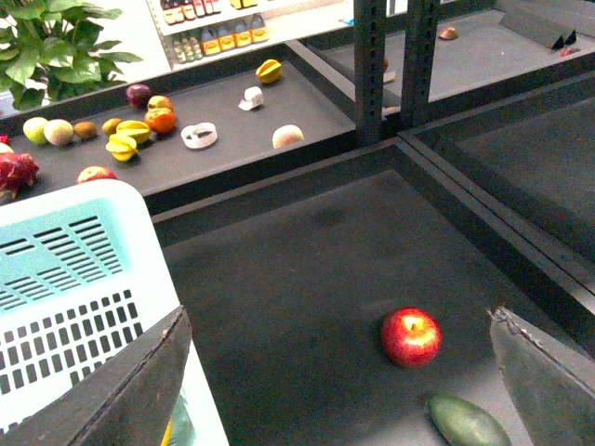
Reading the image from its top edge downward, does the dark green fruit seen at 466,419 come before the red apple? no
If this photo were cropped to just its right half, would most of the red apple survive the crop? yes
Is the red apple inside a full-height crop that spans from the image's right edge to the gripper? yes
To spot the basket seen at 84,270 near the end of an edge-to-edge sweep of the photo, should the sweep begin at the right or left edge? right
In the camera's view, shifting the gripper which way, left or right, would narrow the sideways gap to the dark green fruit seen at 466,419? right
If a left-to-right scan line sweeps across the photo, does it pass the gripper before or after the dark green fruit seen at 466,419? before
